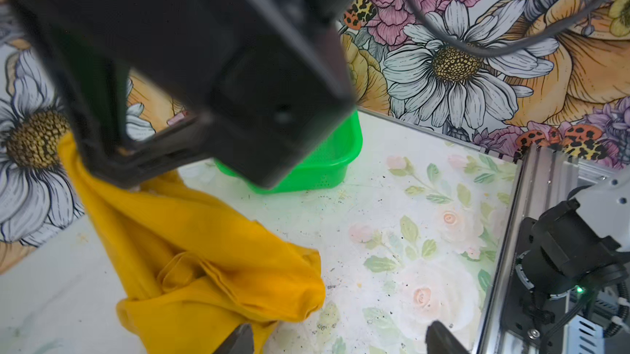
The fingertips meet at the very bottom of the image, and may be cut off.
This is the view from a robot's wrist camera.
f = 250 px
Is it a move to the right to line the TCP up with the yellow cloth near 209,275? no
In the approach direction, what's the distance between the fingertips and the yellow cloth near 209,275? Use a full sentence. Along where the gripper points, the separation between its tips and the yellow cloth near 209,275 is 47 mm.
